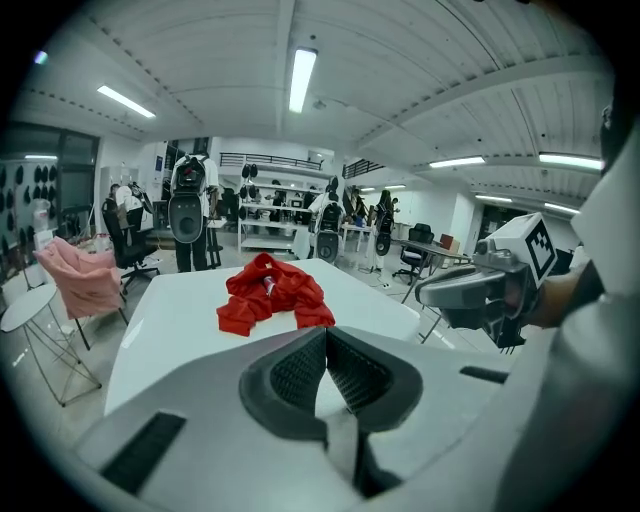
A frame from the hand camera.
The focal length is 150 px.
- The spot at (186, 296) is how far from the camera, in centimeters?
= 36.7
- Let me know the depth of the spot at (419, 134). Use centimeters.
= 218.9
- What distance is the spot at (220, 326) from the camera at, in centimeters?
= 28.9
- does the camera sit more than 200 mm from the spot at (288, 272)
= yes
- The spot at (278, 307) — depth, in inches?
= 14.5
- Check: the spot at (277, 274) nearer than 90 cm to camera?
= yes
